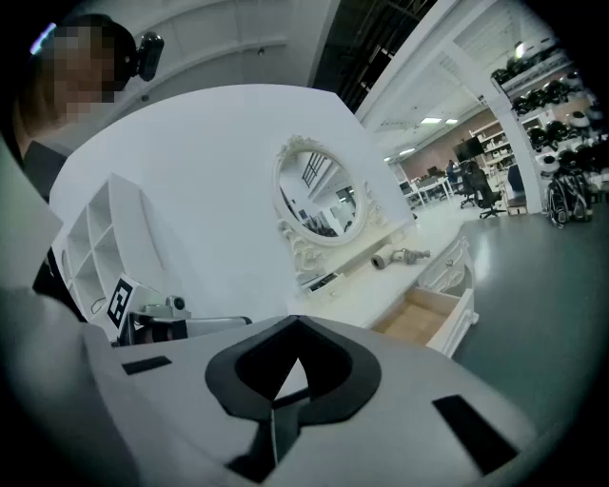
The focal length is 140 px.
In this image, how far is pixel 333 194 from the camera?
33.96 inches

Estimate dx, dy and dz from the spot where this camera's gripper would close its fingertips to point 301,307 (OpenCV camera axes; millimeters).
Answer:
(-3, 250, 538)

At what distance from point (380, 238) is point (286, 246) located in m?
0.52

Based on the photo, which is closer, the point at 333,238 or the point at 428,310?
the point at 428,310

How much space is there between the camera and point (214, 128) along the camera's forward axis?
69.5cm

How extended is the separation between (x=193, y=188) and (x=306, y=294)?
33.47 inches

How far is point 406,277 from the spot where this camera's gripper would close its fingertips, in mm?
513

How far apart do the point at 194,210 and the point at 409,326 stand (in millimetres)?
1127

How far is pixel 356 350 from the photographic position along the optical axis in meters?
0.06

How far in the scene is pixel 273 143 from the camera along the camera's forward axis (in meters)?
0.76

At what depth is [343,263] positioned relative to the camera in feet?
2.28

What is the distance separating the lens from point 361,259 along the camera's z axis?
75.2 cm

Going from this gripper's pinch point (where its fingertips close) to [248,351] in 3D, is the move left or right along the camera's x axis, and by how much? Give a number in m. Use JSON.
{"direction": "left", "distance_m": 0.021}

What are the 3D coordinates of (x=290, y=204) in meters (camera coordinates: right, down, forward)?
(-0.072, -0.227, 0.795)

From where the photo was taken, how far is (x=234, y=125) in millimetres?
717

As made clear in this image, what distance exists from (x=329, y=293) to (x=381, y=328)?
0.24 metres

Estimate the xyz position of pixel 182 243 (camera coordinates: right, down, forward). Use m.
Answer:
(-0.677, 0.001, 0.662)

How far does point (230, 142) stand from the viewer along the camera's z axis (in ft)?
2.34

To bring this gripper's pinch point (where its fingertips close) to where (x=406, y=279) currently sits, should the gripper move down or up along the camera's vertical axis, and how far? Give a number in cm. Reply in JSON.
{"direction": "down", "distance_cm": 7.2}

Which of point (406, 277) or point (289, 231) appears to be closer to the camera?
point (406, 277)

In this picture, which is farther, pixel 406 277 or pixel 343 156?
pixel 343 156

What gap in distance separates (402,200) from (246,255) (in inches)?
44.52

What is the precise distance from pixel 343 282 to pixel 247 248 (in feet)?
1.66

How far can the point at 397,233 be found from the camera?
751mm

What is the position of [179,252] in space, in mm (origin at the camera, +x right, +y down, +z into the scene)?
(-696, 49, 656)
